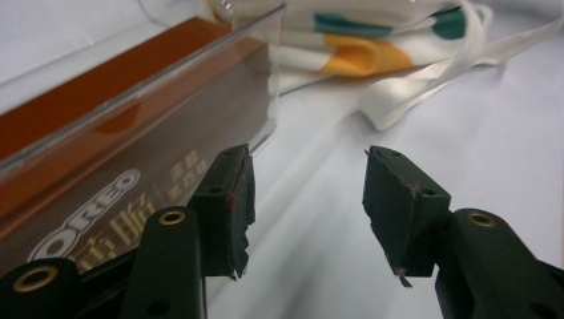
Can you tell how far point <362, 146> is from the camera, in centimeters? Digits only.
18.4

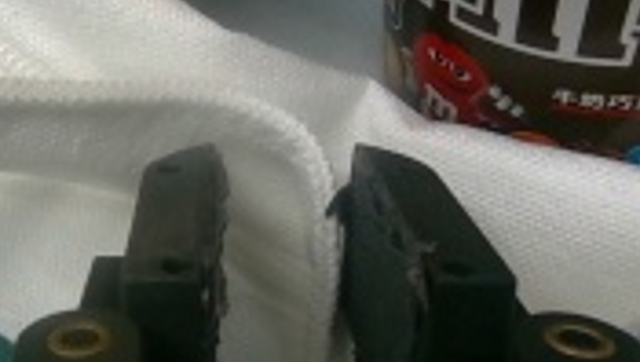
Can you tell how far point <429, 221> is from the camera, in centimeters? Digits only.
8.2

